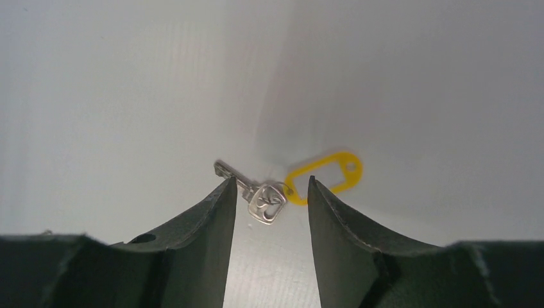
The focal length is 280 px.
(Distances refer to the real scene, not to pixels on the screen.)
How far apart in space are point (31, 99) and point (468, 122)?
30.3 cm

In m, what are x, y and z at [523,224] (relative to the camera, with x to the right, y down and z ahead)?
(0.138, 0.039, 0.151)

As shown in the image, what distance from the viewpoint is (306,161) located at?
172 millimetres

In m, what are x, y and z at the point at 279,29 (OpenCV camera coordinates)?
(0.003, -0.077, 0.170)

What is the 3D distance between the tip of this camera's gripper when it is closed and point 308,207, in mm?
27

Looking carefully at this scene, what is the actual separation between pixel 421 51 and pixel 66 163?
0.256m

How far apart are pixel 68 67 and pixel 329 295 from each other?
0.232 metres

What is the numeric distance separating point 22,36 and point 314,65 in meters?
0.223

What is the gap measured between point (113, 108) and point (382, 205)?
0.637ft

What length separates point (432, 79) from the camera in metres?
0.155

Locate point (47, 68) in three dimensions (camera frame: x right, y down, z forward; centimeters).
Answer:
(-17.1, -6.4, 20.7)

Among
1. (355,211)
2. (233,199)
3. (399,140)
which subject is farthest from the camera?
(399,140)

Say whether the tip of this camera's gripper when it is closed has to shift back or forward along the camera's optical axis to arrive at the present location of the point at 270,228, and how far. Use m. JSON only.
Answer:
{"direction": "forward", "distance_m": 0.031}

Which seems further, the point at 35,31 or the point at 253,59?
the point at 35,31

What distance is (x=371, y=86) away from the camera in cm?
16.2

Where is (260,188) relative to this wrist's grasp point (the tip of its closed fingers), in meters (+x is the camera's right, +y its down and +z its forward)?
(-0.008, 0.005, 0.030)

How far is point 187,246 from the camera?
0.066 m

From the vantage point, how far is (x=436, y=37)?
6.04 inches

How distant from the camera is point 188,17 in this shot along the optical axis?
0.596ft

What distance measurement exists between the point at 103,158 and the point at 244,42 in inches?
5.22

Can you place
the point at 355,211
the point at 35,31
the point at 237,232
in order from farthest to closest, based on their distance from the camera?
1. the point at 35,31
2. the point at 237,232
3. the point at 355,211

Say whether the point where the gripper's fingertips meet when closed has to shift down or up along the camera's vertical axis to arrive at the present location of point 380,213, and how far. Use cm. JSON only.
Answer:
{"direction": "down", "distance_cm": 1.9}

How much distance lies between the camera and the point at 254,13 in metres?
0.173

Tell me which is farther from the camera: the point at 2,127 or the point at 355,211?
the point at 2,127

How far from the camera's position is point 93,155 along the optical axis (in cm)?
20.4

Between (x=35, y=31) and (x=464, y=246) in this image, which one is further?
(x=35, y=31)

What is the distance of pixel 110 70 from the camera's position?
0.643 ft
